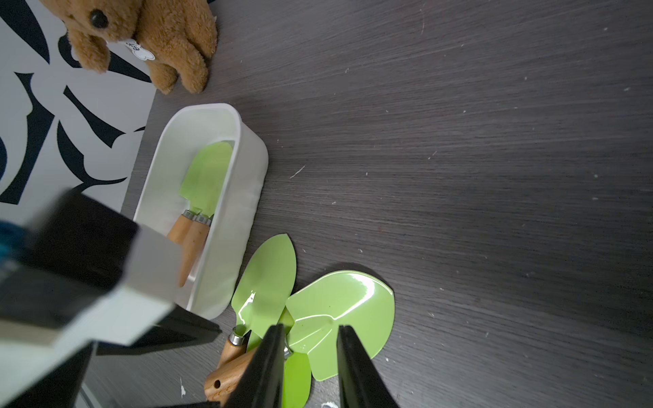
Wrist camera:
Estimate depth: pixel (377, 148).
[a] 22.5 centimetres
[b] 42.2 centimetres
a

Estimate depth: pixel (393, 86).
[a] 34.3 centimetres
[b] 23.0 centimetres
b

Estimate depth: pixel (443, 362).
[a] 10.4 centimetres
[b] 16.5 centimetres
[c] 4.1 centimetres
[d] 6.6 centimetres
b

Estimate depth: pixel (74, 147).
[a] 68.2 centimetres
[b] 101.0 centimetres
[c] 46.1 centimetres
c

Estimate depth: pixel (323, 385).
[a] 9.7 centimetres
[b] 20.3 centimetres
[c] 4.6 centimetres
b

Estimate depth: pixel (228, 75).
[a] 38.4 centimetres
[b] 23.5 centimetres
a

